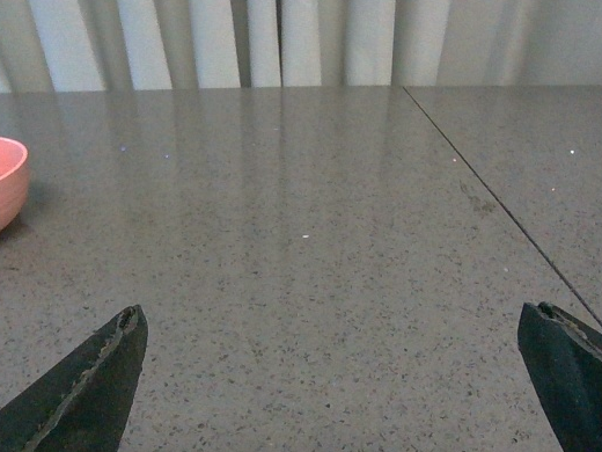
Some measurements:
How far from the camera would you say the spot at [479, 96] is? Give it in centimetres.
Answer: Along the camera's viewing axis, the spot at [479, 96] is 68.1 centimetres out.
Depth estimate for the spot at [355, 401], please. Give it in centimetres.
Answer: Looking through the camera, the spot at [355, 401] is about 23.4 centimetres away.
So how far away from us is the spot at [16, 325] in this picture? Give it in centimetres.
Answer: The z-distance from the camera to the spot at [16, 325] is 27.4 centimetres.
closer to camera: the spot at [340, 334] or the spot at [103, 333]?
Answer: Comparing the spot at [340, 334] and the spot at [103, 333], the smaller distance from the camera belongs to the spot at [103, 333].
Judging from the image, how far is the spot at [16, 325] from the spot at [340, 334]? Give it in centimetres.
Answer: The spot at [340, 334] lies at a distance from the spot at [16, 325] of about 19.6 centimetres.
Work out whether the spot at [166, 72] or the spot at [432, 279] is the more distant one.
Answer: Comparing how far the spot at [166, 72] and the spot at [432, 279] are from the camera, the farther is the spot at [166, 72].
